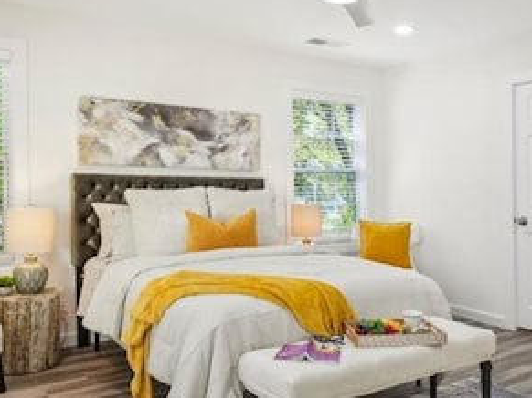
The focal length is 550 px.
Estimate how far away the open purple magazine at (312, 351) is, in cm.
248.3
